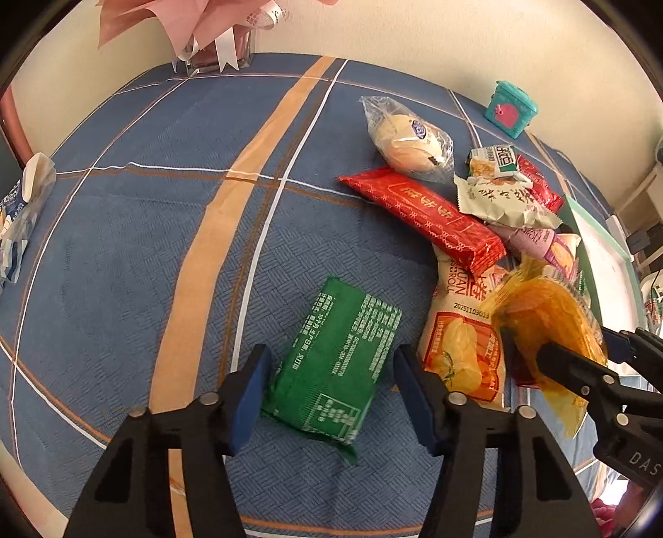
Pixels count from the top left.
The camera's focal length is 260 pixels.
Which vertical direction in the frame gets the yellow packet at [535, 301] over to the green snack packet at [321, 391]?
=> down
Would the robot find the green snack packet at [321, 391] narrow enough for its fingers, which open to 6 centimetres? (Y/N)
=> Y
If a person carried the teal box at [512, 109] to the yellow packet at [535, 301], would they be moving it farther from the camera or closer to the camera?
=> closer
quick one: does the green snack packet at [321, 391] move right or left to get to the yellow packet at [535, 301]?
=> right
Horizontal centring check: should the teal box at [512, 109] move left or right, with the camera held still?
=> left
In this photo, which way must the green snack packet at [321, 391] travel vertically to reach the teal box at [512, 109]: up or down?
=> up
